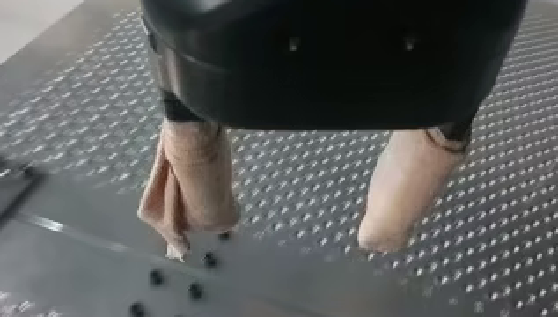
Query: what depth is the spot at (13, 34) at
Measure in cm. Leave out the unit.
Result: 162.6
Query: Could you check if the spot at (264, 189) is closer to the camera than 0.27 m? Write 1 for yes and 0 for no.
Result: 0
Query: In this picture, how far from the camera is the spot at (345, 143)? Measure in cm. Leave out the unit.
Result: 54.0
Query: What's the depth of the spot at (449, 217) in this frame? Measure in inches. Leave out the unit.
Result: 19.0
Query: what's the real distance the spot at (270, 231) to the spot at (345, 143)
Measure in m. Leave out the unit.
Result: 0.147
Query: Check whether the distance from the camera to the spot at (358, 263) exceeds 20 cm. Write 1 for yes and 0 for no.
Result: 1
